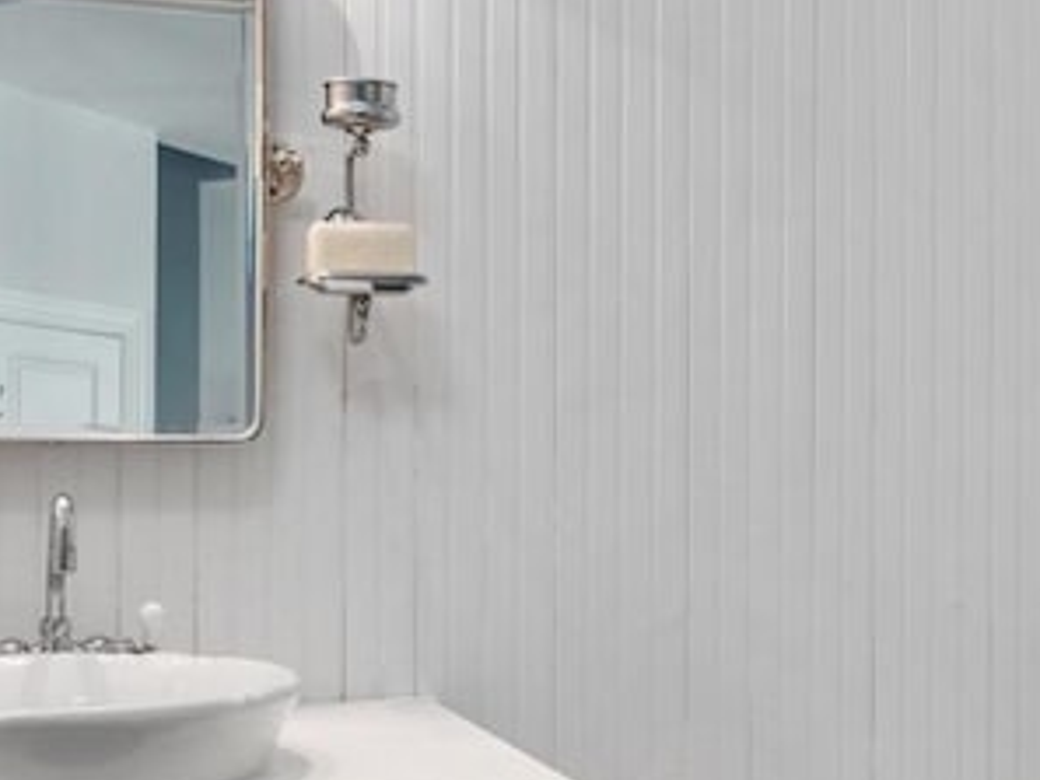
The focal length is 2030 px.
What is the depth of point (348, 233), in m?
2.13
